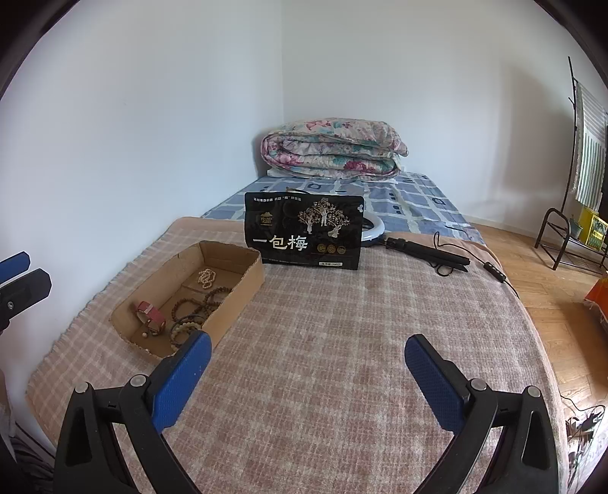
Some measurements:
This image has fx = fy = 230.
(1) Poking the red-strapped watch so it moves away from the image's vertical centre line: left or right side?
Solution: Right
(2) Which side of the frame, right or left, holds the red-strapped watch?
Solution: Left
